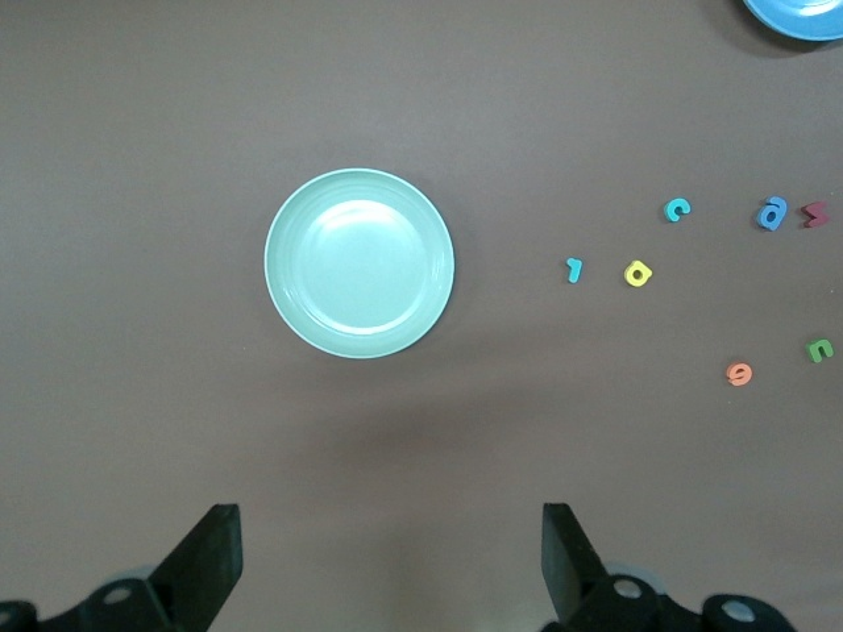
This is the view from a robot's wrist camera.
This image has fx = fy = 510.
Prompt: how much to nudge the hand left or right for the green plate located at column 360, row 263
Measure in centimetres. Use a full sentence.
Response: The lateral offset of the green plate from the gripper fingertips is 6.1 cm to the left.

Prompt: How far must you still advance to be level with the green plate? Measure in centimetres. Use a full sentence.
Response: Depth-wise, along the approach, the green plate lies in front of the fingers by 39.4 cm.

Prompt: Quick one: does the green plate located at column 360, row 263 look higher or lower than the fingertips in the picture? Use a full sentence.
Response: In the picture, the green plate located at column 360, row 263 appears higher than the fingertips.

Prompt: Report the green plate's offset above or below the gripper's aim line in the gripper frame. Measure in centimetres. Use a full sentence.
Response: In the wrist camera image, the vertical offset of the green plate from the gripper's pointing line is 9.0 cm up.

